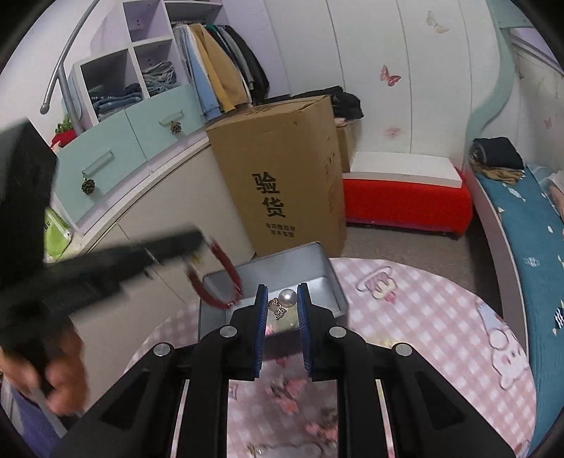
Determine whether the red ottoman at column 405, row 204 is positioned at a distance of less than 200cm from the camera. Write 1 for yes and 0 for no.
1

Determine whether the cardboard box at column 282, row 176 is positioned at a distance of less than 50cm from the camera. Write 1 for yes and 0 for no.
0

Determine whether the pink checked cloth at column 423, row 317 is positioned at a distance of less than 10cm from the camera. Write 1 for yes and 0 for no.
0

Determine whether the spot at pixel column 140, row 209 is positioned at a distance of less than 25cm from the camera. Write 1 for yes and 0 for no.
0

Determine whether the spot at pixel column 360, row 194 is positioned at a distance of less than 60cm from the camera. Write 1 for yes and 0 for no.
0

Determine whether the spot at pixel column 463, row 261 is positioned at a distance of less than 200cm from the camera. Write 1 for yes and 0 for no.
1

